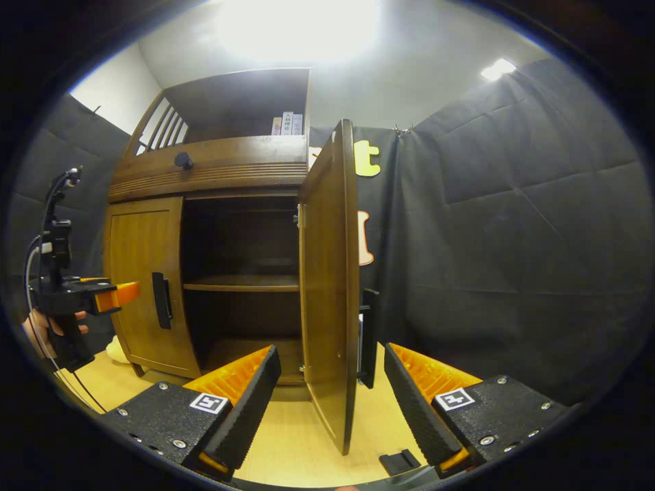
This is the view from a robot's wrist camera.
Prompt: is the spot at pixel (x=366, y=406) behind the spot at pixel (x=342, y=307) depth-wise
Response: Yes

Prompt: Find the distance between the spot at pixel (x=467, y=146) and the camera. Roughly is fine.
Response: Around 0.71 metres

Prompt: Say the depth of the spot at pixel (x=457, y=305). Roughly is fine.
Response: Around 0.67 metres

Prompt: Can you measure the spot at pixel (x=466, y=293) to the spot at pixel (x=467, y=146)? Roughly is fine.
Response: Around 0.68 metres

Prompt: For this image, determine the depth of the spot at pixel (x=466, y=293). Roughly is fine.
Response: Around 0.65 metres

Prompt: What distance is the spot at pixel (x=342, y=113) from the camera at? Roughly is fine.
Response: Around 1.35 metres

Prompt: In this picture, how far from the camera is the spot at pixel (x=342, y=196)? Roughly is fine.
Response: Around 0.18 metres

